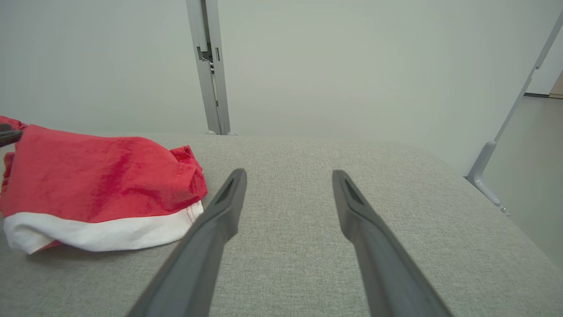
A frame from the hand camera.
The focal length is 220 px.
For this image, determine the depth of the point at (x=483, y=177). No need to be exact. 809 mm
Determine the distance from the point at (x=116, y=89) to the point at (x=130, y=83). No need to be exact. 56 mm
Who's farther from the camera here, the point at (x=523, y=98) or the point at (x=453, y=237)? The point at (x=523, y=98)
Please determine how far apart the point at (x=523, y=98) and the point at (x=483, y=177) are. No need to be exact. 302 mm
